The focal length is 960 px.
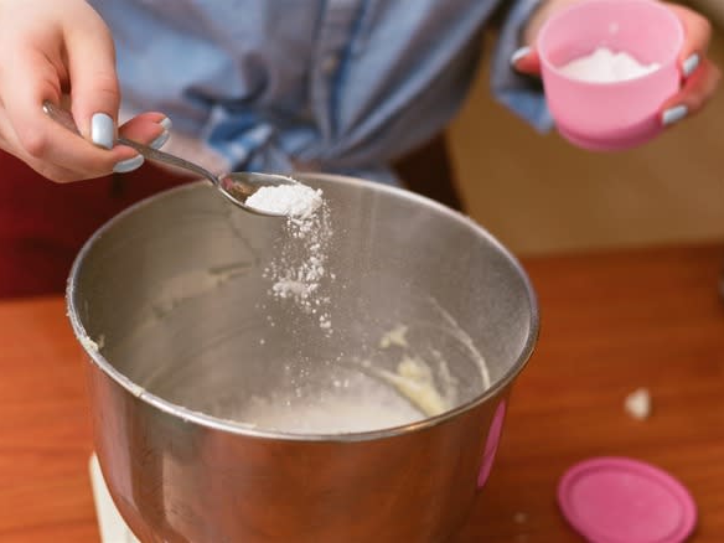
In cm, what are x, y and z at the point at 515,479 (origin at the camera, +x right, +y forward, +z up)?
(12, 74, -16)

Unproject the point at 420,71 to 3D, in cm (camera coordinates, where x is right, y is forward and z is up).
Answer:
(5, 89, 19)

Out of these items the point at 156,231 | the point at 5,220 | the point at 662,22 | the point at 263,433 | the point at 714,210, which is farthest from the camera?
the point at 714,210

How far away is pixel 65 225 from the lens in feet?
3.26

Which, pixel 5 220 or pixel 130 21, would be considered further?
pixel 5 220

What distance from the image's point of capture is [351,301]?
686 mm

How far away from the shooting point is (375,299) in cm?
70

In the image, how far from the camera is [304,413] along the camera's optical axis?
701 mm

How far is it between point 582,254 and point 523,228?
126cm

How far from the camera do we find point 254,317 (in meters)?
0.70

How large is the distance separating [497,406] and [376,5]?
441 mm

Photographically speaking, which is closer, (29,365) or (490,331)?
(490,331)

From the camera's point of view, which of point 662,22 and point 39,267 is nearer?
point 662,22

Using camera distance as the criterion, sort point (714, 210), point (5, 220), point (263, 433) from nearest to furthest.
1. point (263, 433)
2. point (5, 220)
3. point (714, 210)

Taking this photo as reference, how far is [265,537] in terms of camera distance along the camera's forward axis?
504 millimetres

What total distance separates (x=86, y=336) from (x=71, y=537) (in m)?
0.22

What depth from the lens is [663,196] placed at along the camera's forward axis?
2355 mm

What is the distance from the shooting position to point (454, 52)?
890mm

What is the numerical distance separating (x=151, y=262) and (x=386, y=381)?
0.20 metres

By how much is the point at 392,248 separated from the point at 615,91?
215mm

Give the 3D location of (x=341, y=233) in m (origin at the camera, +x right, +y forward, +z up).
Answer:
(-0.01, 0.65, 0.03)

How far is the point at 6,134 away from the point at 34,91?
0.05 m

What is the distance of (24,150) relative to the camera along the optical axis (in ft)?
1.78
